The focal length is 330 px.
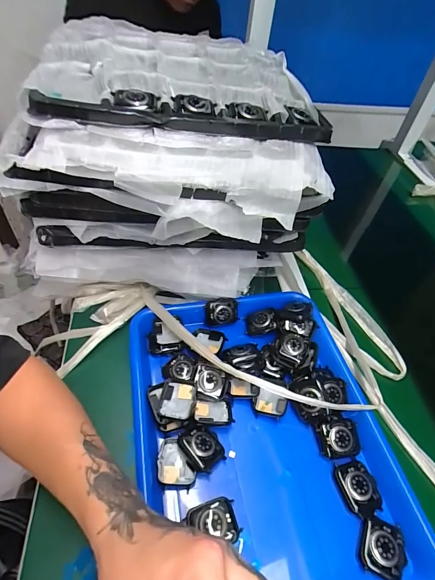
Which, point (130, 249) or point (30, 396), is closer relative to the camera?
point (30, 396)

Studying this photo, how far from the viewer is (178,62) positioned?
1.389 feet

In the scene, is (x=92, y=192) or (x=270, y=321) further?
(x=270, y=321)

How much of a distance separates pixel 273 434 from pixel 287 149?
1.001 feet

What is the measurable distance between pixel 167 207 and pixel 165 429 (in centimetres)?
22.6

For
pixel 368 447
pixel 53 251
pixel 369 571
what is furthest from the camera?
pixel 53 251

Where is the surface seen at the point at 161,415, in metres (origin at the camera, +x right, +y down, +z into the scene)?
(-0.058, 0.130, 0.341)

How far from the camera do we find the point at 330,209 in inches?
38.80

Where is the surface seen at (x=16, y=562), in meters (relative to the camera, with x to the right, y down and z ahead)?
(-0.208, 0.282, 0.340)

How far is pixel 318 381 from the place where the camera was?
362 mm

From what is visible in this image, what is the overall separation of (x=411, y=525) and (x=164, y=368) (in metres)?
0.285

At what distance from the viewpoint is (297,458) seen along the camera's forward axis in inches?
13.55

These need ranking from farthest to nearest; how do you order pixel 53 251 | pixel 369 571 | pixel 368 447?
pixel 53 251, pixel 368 447, pixel 369 571

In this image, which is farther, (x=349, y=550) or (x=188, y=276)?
(x=188, y=276)

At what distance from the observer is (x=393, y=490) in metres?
0.321

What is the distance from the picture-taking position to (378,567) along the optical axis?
0.284 meters

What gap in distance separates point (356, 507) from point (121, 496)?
22.2 centimetres

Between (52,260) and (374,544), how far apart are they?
42.9cm

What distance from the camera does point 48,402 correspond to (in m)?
0.302

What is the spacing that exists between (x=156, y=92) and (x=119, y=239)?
6.52 inches

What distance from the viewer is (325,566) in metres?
0.294

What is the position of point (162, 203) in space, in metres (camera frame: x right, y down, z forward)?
(-0.054, -0.085, 0.321)

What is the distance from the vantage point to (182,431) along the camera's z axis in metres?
0.340
